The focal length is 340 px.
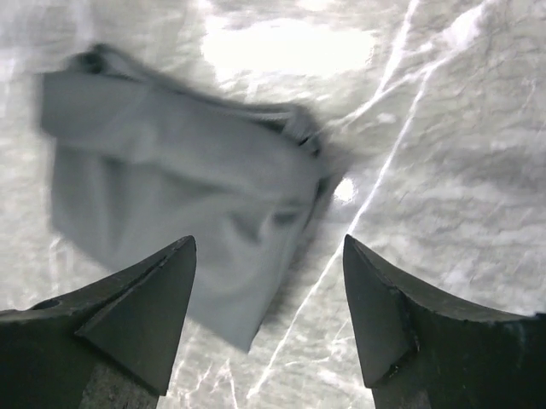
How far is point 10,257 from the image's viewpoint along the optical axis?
17.53 inches

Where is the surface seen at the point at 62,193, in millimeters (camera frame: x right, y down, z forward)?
(-177, -7, 271)

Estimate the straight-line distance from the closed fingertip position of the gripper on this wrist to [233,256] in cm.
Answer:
8.3

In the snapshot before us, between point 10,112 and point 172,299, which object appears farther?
point 10,112

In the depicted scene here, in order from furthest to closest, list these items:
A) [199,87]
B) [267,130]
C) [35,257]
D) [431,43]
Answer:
[35,257] → [199,87] → [267,130] → [431,43]

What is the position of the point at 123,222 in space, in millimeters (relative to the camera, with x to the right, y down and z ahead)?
(-120, 15, 256)

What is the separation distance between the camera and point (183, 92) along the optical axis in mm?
238

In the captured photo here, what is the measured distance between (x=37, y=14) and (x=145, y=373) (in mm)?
311

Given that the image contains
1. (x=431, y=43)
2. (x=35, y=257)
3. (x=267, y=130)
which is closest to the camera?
(x=431, y=43)

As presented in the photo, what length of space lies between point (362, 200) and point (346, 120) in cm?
5.1

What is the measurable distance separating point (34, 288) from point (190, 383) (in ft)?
0.851

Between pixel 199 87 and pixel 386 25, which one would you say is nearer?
pixel 386 25

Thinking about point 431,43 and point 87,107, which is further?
point 87,107

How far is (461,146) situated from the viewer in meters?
0.178

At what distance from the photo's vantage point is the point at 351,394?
0.276 meters

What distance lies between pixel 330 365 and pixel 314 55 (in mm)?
234

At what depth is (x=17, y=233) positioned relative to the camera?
41.4cm

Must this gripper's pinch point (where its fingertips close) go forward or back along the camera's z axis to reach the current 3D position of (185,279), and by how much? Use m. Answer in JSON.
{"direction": "back", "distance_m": 0.018}

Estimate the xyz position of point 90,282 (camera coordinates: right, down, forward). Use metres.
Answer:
(-0.219, 0.092, 0.383)

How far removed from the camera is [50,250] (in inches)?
15.59

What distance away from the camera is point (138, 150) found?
22.7cm

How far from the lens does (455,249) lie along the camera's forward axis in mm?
199

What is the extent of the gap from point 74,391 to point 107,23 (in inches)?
10.28

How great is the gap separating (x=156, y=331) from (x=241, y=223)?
0.118 meters

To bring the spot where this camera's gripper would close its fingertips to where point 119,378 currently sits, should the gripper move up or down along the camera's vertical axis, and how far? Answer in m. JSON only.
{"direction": "down", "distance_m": 0.023}

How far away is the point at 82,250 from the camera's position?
0.922 ft

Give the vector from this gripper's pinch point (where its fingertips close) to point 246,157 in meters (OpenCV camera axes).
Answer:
(-0.014, -0.045, 0.048)
